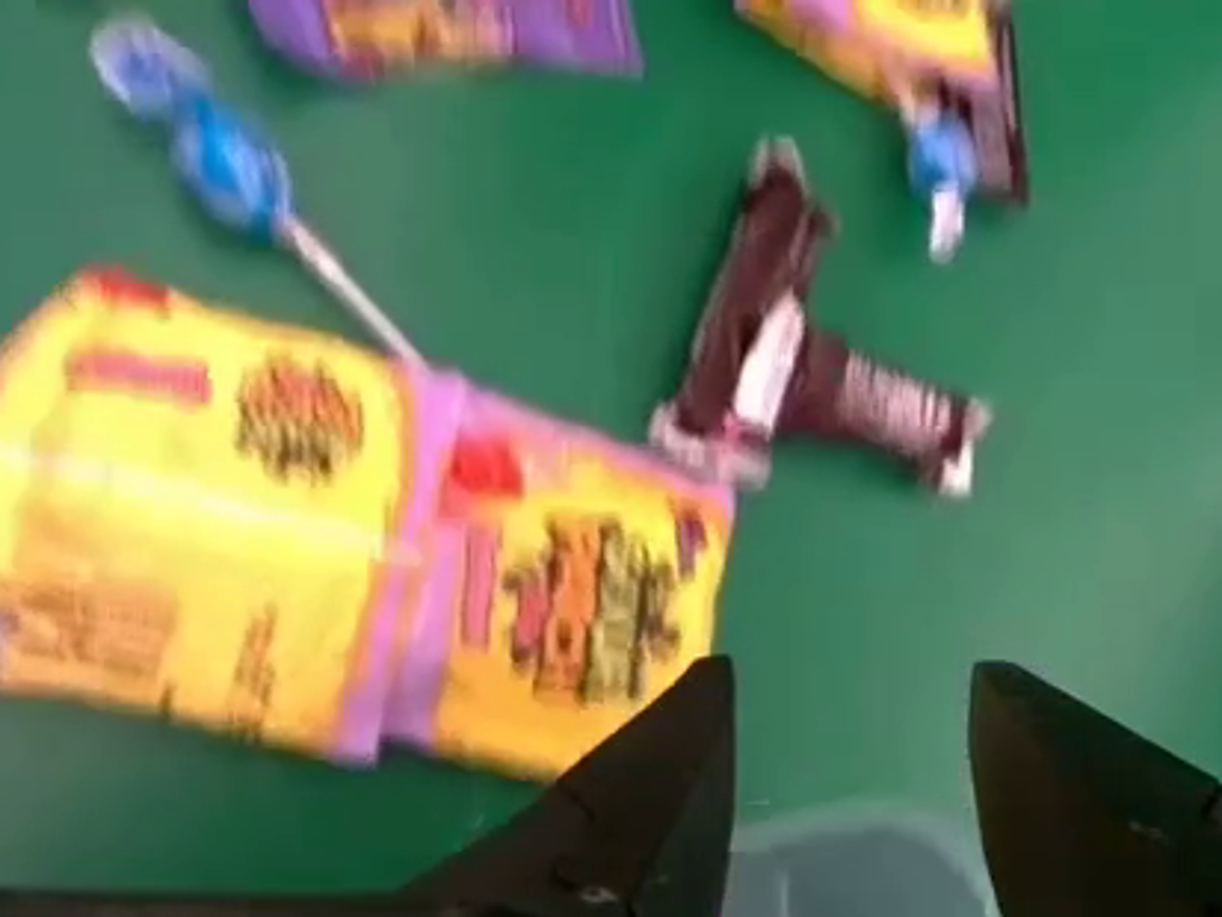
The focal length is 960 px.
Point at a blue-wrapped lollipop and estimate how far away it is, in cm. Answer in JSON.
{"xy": [232, 167], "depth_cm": 18.4}
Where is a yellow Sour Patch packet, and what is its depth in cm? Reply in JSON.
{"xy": [161, 563], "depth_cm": 17.3}
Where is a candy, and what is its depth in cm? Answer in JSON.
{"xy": [776, 383], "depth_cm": 23.3}
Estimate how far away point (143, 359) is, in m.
0.18
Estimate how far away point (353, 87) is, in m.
0.21
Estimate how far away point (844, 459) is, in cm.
25.9
